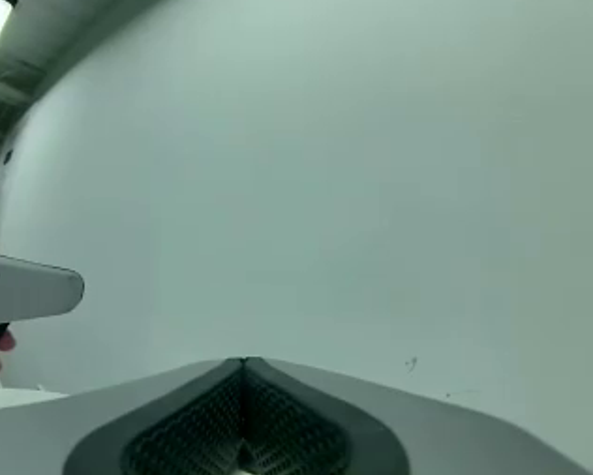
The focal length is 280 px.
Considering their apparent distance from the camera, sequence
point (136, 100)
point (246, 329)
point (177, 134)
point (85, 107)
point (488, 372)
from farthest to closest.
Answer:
point (85, 107)
point (136, 100)
point (177, 134)
point (246, 329)
point (488, 372)

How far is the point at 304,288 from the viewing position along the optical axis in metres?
0.45

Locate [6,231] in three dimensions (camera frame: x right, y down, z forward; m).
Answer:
(-1.937, -0.013, 1.313)

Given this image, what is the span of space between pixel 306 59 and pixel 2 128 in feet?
13.24

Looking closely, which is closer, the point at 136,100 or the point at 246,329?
the point at 246,329

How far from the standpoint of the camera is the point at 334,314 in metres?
0.43

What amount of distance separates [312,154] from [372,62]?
198 mm

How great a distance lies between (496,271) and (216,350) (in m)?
0.47

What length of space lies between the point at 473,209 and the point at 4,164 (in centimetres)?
329.6

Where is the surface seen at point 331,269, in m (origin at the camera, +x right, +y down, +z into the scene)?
(0.054, 0.049, 0.440)

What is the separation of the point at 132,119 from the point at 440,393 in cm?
100.9

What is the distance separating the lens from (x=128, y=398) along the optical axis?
6.8cm

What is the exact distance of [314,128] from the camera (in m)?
0.48

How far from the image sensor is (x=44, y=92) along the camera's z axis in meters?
1.48

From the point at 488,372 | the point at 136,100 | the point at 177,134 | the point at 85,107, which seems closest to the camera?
the point at 488,372

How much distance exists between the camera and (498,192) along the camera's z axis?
0.35 m

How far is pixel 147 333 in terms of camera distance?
1.906 ft

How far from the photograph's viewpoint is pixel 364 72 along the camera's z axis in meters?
0.45

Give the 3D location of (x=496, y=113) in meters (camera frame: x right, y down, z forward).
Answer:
(0.296, -0.173, 0.359)

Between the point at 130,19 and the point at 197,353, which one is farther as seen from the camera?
the point at 130,19

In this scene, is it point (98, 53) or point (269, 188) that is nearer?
point (269, 188)

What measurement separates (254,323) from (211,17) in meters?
0.84

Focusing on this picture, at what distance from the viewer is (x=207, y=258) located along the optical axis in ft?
1.78
